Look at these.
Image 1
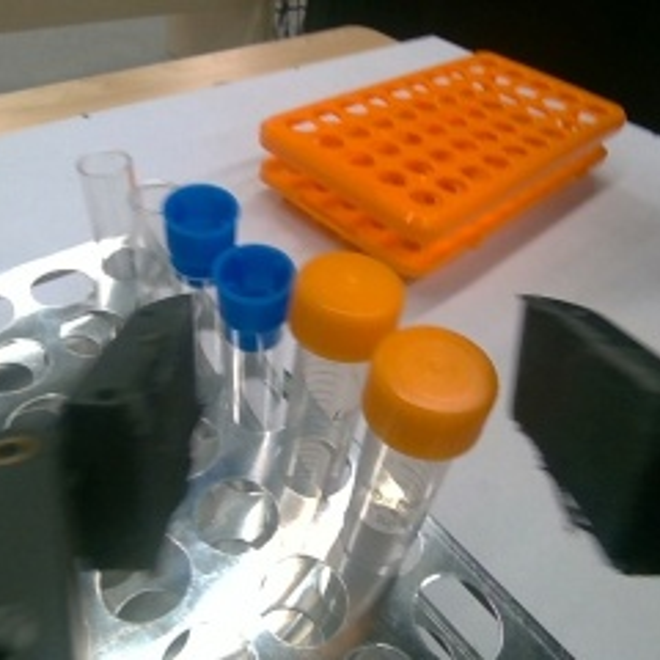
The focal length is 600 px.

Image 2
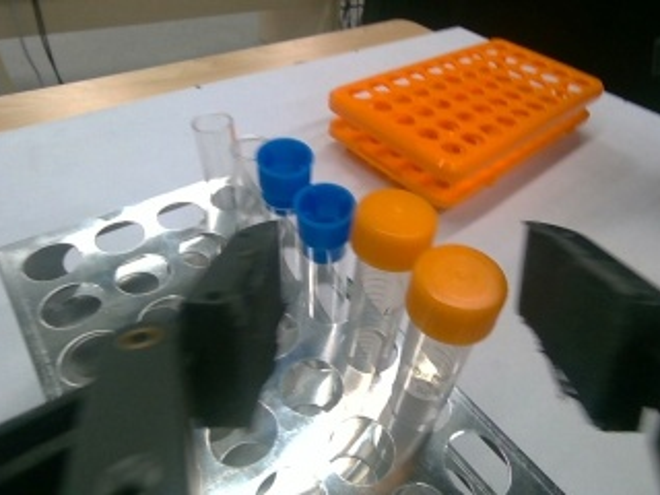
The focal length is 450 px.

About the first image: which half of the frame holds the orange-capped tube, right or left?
right
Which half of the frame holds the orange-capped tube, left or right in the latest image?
right
